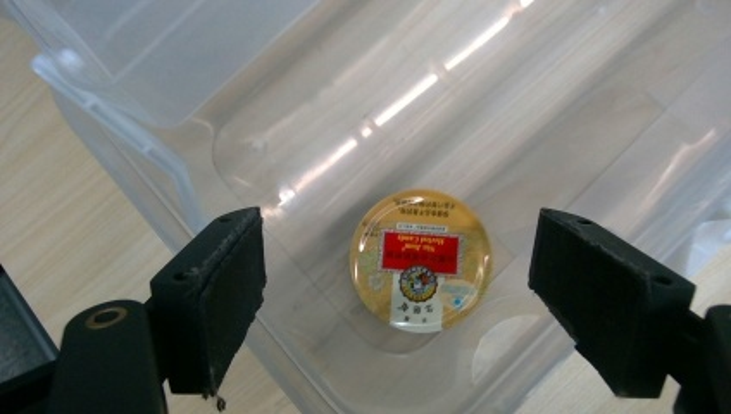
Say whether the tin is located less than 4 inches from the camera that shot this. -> nope
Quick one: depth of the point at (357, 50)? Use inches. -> 9.0 inches
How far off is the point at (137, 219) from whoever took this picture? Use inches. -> 8.8 inches
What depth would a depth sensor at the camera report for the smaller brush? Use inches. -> not in frame
